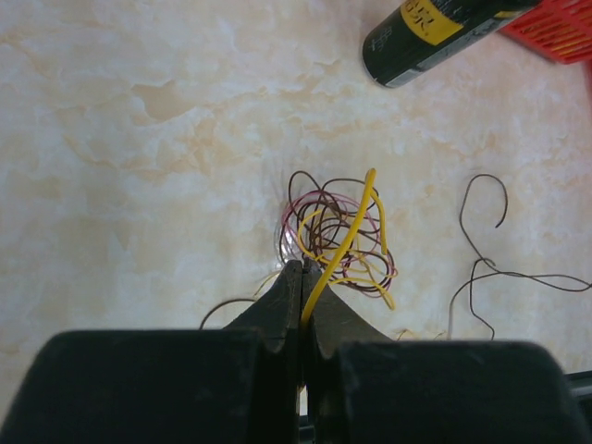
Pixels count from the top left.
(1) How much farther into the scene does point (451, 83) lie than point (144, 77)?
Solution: 5.0 inches
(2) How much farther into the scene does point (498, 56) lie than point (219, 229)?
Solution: 5.4 inches
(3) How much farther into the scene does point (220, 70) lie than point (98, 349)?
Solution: 9.8 inches
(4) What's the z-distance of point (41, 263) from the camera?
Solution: 9.1 inches
